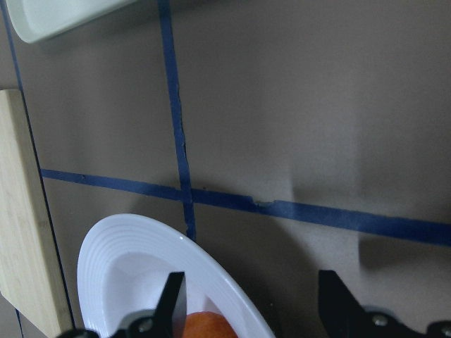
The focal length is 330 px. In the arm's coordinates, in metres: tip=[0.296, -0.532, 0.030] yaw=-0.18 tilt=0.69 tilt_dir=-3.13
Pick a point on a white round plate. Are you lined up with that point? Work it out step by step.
White round plate: at (130, 251)
Spot straight below the gripper: (283, 263)
Offset right in the image ≈ -0.105 m
Offset up in the image ≈ -0.014 m (measured in the arm's xy plane; from this camera angle, the point appears above the landing spot)
Image right, in the arm's axes = (cos(yaw), sin(yaw)) = (cos(-0.18), sin(-0.18)) = (0.984, -0.179)
Image up, in the arm's axes = (-sin(yaw), cos(yaw)) = (0.179, 0.984)
Move = offset right · image right + offset up · image up = -0.105 · (0.984, -0.179) + (-0.014) · (0.179, 0.984) = (-0.106, 0.005) m
Target = tip + move = (0.296, -0.532) + (-0.106, 0.005) = (0.190, -0.527) m
Distance to move = √((-0.106)² + 0.005²) = 0.106 m
Lined up (within 0.02 m)? 0.106 ≥ 0.02, so no
